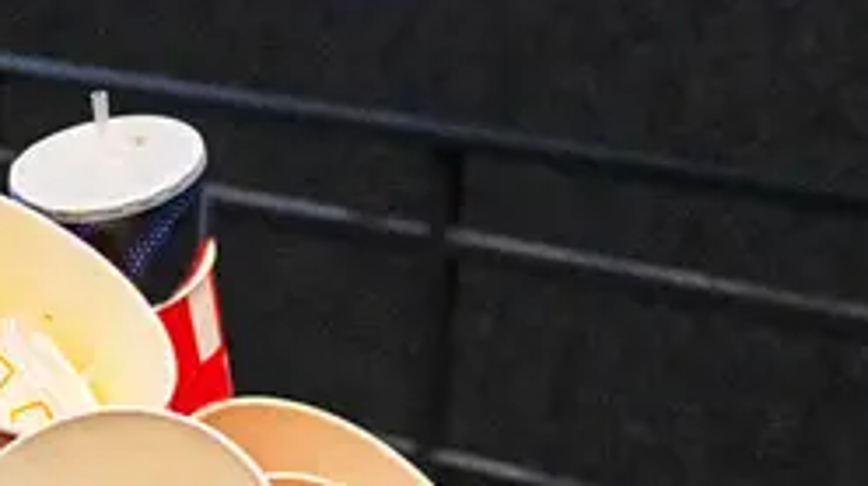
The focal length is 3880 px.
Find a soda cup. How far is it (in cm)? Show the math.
Location: (124, 194)
Endpoints: (47, 138), (201, 246)
Size in pixels = √((201 - 47)² + (246 - 138)²) = 188 px
Physical size ≈ 10.1 cm
Depth = focal length × physical size / size in pixels = 3880 × 10.1 / 188 = 208.4 cm
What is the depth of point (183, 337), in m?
2.049
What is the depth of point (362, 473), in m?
2.014
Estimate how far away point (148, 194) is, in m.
2.045
